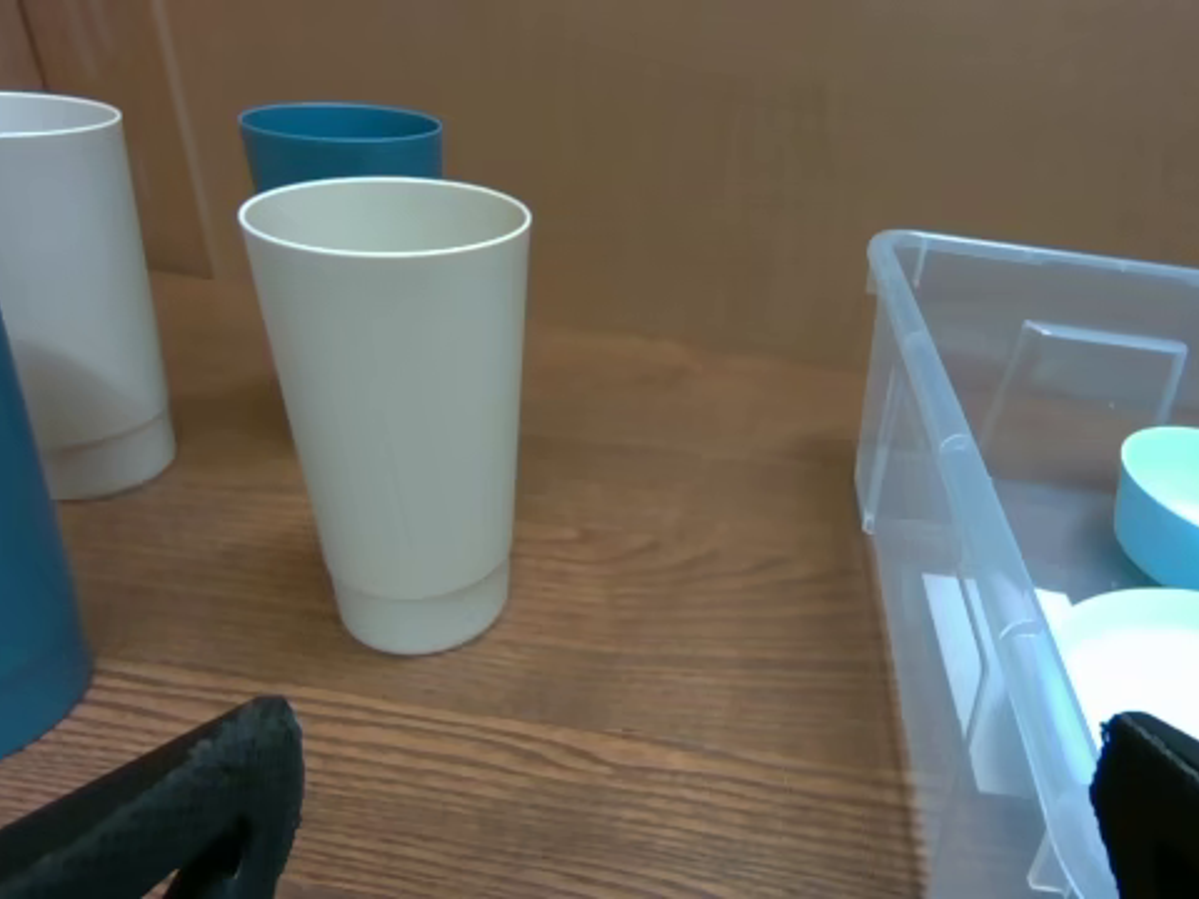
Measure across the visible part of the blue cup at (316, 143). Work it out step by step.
True span ≈ 8.5 cm
Endpoints: (244, 149), (441, 135)
Apparent span = √((441 − 244)² + (149 − 135)²) = 197 px
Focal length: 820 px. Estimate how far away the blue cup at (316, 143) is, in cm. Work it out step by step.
Depth = focal length × true span ÷ apparent span = 820 × 8.5 ÷ 197 = 35.4 cm
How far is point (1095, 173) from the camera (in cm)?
53.0
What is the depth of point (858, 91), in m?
0.52
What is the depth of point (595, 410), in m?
0.51
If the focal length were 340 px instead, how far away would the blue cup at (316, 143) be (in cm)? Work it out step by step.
Depth = focal length × true span ÷ apparent span = 340 × 8.5 ÷ 197 = 14.7 cm
